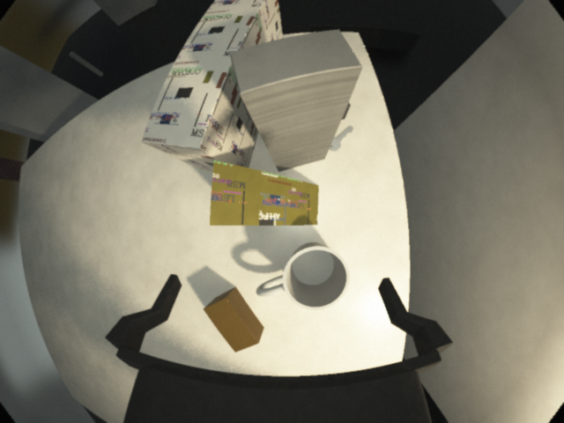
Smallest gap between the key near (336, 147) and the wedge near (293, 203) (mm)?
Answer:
53 mm
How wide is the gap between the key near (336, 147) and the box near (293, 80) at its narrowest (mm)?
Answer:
9 mm
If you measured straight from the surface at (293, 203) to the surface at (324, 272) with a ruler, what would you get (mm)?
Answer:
110 mm
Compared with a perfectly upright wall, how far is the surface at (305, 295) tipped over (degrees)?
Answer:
3°
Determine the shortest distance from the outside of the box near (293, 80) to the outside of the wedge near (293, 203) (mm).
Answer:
16 mm
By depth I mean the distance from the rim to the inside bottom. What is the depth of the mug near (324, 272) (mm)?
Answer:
66 mm
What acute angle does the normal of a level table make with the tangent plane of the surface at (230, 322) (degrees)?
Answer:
90°
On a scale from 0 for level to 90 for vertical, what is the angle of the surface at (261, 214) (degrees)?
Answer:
52°
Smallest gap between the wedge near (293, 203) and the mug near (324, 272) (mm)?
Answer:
23 mm
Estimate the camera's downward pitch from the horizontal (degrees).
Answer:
85°
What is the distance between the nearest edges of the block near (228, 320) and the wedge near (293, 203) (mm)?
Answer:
97 mm
